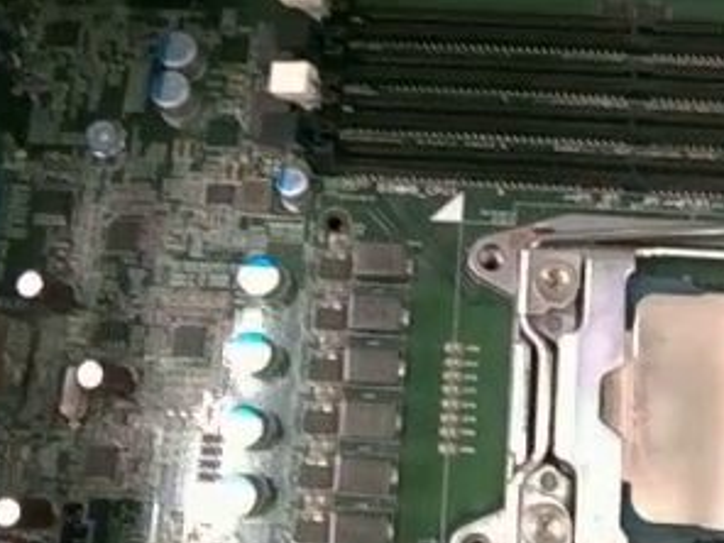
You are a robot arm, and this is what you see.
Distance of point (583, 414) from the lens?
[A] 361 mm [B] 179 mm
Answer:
B
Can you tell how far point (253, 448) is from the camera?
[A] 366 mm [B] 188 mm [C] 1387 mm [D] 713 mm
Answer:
B
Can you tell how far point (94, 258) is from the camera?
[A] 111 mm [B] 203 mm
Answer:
B
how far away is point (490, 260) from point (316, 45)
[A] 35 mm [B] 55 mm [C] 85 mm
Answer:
B
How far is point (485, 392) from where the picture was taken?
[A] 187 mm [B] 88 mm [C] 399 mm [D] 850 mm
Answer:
A
